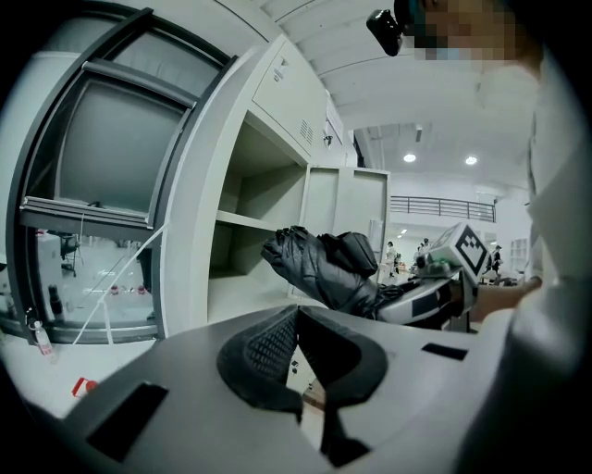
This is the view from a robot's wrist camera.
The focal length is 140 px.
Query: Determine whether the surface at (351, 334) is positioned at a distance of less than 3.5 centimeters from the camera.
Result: no
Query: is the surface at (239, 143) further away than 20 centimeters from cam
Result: yes
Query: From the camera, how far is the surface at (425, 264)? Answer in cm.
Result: Looks like 16.7 centimeters.
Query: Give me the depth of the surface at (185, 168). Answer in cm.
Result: The depth is 35.3 centimeters.
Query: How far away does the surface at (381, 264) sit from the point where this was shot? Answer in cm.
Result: 35.0 centimeters from the camera.
